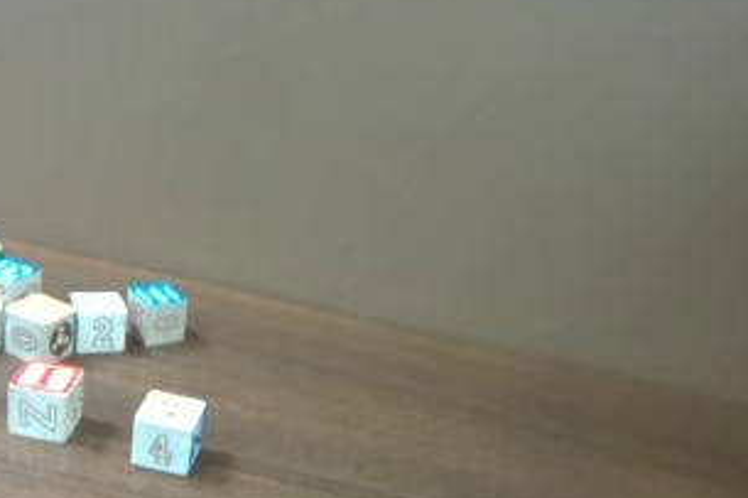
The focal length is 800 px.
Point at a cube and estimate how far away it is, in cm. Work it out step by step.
Position in the image: (170, 418)
Edge pixels: (161, 469), (175, 397)
Size in the image = √((175 - 161)² + (469 - 397)²) = 73 px
Actual size ≈ 3.7 cm
Depth = focal length · actual size / size in the image = 800 · 3.7 / 73 = 40.5 cm
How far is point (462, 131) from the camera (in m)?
0.566
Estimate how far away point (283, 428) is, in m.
0.467
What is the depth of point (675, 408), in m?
0.596
